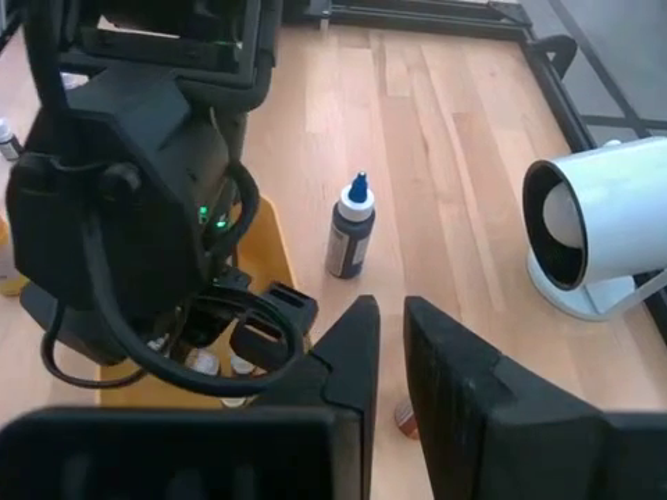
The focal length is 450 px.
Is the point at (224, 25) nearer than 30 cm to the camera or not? Yes
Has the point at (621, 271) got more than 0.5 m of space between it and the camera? No
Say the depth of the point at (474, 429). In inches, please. 2.5
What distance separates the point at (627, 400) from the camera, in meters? 0.378
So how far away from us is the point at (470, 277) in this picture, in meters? 0.436
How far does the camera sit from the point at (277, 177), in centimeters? 48.6
